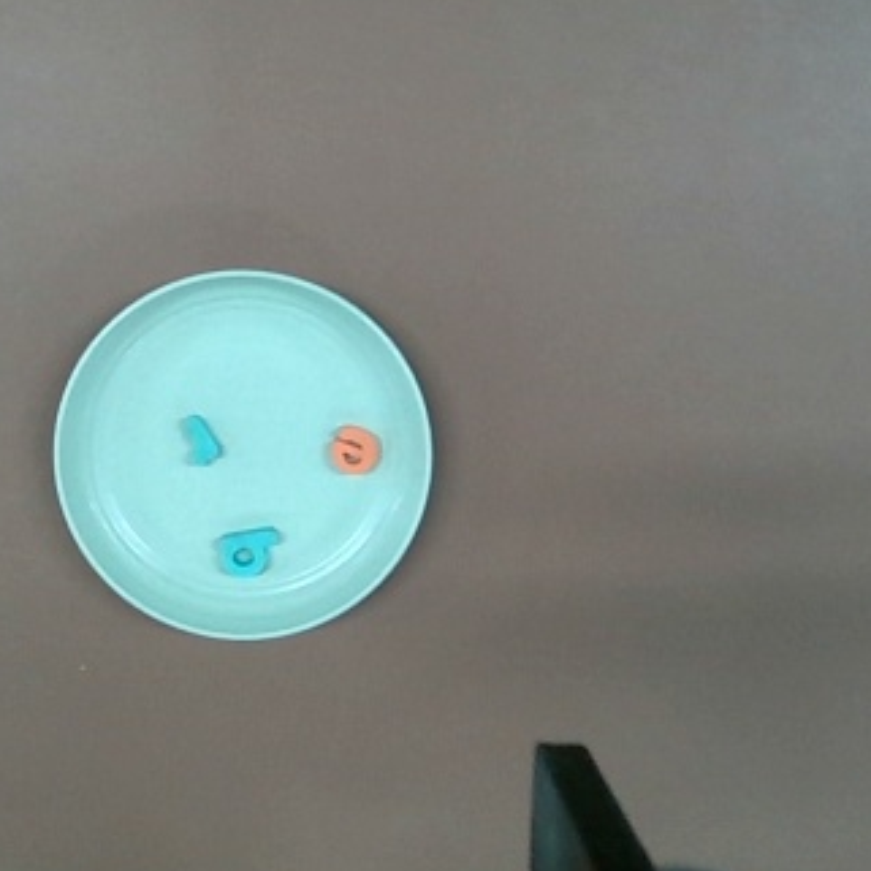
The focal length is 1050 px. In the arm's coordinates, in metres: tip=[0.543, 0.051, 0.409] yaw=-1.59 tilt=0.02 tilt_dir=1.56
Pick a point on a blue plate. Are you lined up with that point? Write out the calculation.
Blue plate: pixel (221, 503)
Spot straight below the gripper: (291, 407)
Gap right in the image ~ -0.039 m
Gap up in the image ~ -0.053 m
Image right, in the arm's axes = (cos(yaw), sin(yaw)) = (cos(-1.59), sin(-1.59)) = (-0.019, -1.000)
Image up, in the arm's axes = (-sin(yaw), cos(yaw)) = (1.000, -0.019)
Move = gap right * image right + gap up * image up = -0.039 * (-0.019, -1.000) + (-0.053) * (1.000, -0.019) = (-0.052, 0.040) m
New position = tip + move = (0.543, 0.051) + (-0.052, 0.040) = (0.491, 0.091) m
Length of the move = sqrt((-0.052)**2 + 0.040**2) = 0.066 m
Lined up (within 0.02 m)? 0.066 >= 0.02, so no
